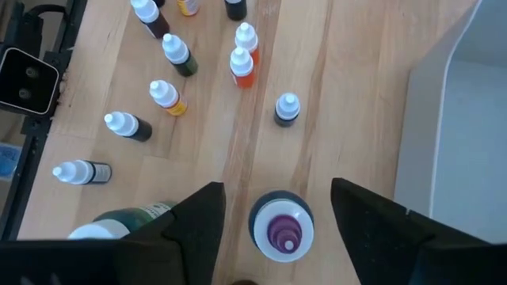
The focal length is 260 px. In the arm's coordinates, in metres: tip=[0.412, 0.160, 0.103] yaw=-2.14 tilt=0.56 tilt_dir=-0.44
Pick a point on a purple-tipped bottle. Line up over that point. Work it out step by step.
Purple-tipped bottle: at (282, 226)
Going straight down, the gripper lands at: (278, 191)
Offset right in the image ≈ 0.001 m
Offset up in the image ≈ -0.021 m
Image right, in the arm's axes = (cos(yaw), sin(yaw)) = (cos(-2.14), sin(-2.14)) = (-0.539, -0.842)
Image up, in the arm's axes = (-sin(yaw), cos(yaw)) = (0.842, -0.539)
Move = offset right × image right + offset up × image up = 0.001 × (-0.539, -0.842) + (-0.021) × (0.842, -0.539) = (-0.018, 0.010) m
New position = tip + move = (0.412, 0.160) + (-0.018, 0.010) = (0.394, 0.170) m
Length of the move = √((-0.018)² + 0.010²) = 0.021 m
Lined up before moving (within 0.02 m)? 0.021 ≥ 0.02, so no
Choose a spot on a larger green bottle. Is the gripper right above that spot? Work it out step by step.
Larger green bottle: at (127, 220)
Going straight down, the gripper lands at: (278, 191)
Offset right in the image ≈ -0.080 m
Offset up in the image ≈ -0.018 m
Image right, in the arm's axes = (cos(yaw), sin(yaw)) = (cos(-2.14), sin(-2.14)) = (-0.539, -0.842)
Image up, in the arm's axes = (-sin(yaw), cos(yaw)) = (0.842, -0.539)
Move = offset right × image right + offset up × image up = -0.080 × (-0.539, -0.842) + (-0.018) × (0.842, -0.539) = (0.028, 0.077) m
New position = tip + move = (0.412, 0.160) + (0.028, 0.077) = (0.440, 0.237) m
Length of the move = √(0.028² + 0.077²) = 0.082 m
Lined up (within 0.02 m)? 0.082 ≥ 0.02, so no
